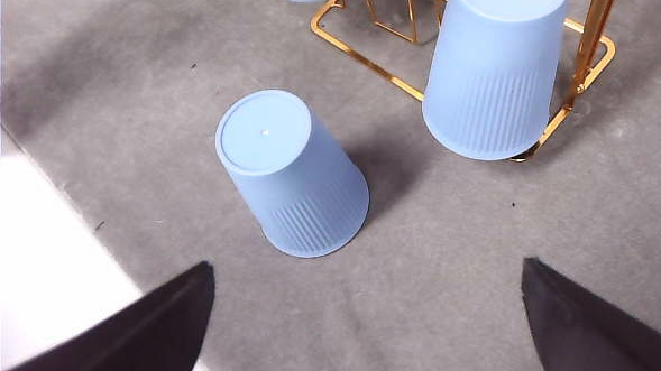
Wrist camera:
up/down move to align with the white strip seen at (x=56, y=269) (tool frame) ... Down: 15 centimeters
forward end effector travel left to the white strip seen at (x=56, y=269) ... 22 centimeters
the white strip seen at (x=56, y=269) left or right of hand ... Left
